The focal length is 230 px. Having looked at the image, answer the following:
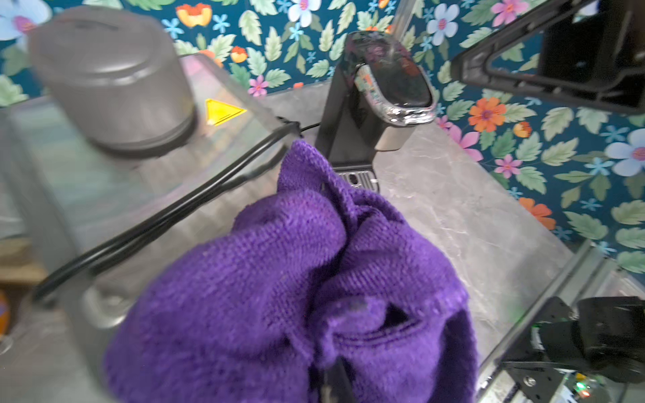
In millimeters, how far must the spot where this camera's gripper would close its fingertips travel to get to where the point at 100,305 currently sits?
101

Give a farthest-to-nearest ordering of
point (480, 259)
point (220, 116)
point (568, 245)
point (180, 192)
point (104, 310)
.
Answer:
1. point (568, 245)
2. point (480, 259)
3. point (220, 116)
4. point (180, 192)
5. point (104, 310)

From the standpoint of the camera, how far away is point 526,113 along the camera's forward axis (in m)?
0.555

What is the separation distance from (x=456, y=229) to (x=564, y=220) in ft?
1.047

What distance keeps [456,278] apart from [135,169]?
0.174 meters

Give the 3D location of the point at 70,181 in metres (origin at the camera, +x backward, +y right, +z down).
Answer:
(-0.130, -0.139, -0.012)

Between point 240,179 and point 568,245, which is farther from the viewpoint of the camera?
point 568,245

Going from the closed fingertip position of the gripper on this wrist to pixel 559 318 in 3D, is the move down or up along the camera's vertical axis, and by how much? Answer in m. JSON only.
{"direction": "down", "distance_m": 0.146}

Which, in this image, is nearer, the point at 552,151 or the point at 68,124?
the point at 68,124

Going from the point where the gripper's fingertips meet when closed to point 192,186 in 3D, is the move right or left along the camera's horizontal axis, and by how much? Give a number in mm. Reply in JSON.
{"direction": "left", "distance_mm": 75}

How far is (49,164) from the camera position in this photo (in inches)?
5.22

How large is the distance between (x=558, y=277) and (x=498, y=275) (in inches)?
5.51

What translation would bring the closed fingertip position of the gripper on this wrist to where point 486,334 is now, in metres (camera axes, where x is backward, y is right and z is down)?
(-0.301, 0.309, 0.166)

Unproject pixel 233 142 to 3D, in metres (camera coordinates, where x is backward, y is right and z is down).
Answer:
(-0.162, -0.056, -0.041)

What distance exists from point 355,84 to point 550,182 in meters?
0.586

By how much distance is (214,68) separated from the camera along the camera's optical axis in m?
0.204

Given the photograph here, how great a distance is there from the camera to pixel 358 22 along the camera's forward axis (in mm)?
642

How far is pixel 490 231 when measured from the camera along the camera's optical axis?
510 millimetres

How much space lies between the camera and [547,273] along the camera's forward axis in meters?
0.477

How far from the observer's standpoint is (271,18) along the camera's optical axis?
1.701 feet

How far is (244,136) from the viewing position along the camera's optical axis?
16.7 centimetres

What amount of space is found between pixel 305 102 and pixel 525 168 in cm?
61.4

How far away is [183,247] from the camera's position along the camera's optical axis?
4.83 inches

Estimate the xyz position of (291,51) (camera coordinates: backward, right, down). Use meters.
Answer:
(-0.599, -0.055, -0.377)

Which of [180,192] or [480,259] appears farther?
[480,259]

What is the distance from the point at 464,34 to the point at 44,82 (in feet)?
2.662

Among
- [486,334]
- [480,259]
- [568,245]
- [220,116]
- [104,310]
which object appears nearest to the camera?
[104,310]
